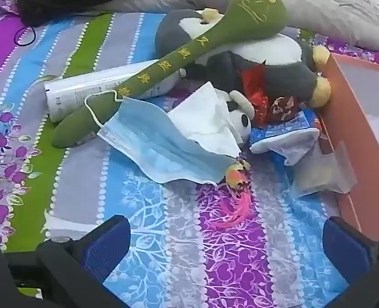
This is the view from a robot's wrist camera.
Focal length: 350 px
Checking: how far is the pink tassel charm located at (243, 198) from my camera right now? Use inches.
17.5
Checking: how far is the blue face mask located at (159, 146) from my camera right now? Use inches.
18.5
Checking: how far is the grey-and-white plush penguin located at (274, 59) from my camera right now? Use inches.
21.1
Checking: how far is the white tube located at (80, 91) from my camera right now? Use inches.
18.9
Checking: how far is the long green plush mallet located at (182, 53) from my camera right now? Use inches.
20.1
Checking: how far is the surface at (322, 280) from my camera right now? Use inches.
14.8
